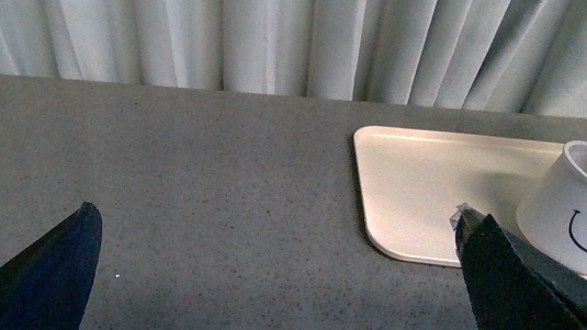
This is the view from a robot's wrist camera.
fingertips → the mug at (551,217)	390 mm
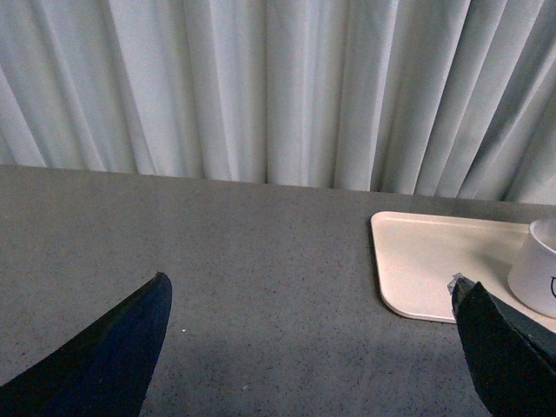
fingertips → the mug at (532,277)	395 mm
